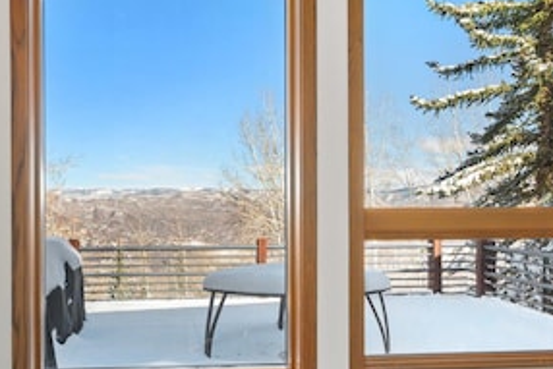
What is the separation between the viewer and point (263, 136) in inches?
80.7

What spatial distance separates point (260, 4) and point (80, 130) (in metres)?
0.78

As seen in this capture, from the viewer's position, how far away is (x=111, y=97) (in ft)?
6.57

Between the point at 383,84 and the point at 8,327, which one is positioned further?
the point at 383,84

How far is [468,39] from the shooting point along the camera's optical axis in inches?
86.7

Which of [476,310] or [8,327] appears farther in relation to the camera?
[476,310]

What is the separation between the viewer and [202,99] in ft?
6.67

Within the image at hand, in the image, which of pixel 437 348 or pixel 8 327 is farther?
pixel 437 348

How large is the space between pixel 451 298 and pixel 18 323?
155 cm

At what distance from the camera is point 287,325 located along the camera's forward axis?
201 cm

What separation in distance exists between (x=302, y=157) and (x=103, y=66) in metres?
0.78

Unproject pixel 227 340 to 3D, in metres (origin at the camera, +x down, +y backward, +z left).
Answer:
(0.58, -2.03, 0.19)

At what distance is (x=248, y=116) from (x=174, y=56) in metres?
0.34

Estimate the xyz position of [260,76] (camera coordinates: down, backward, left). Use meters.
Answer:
(-0.38, -2.06, 0.07)

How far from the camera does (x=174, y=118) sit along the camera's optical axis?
202 centimetres

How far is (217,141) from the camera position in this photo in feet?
6.67

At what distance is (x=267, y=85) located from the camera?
6.75ft

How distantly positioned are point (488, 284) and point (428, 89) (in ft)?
2.48

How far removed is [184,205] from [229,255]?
0.80 feet

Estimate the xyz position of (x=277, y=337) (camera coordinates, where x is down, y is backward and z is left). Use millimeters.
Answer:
(558, -2031, 2)

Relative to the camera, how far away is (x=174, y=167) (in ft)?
6.61
